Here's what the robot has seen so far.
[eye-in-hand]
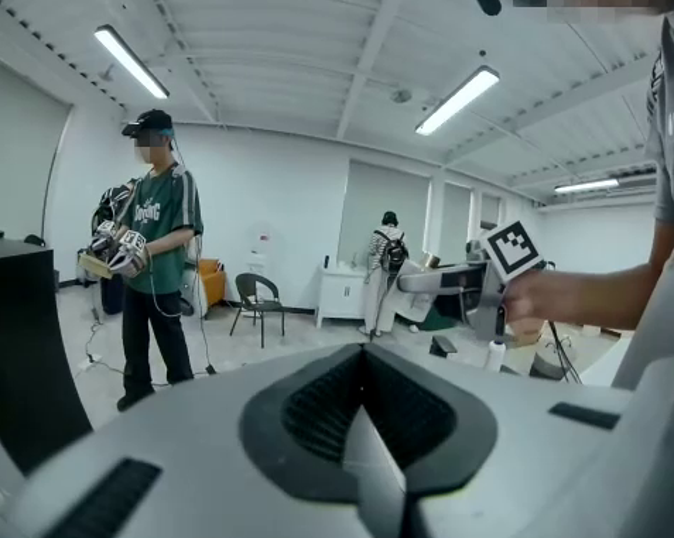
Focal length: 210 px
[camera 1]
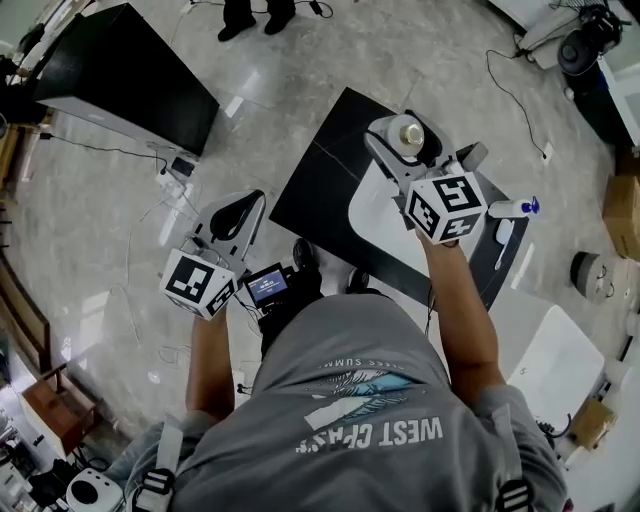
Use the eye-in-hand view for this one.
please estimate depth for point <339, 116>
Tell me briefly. The distance between the lens and point <339, 116> is 2.43 metres.
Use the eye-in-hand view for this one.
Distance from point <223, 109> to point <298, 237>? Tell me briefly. From point <298, 237> to point <223, 109> it is 2.23 metres.
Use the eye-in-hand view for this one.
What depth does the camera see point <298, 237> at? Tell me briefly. The picture puts point <298, 237> at a depth of 3.06 metres.
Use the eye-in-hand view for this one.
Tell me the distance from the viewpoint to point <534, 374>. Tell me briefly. Point <534, 374> is at a depth of 1.50 metres.
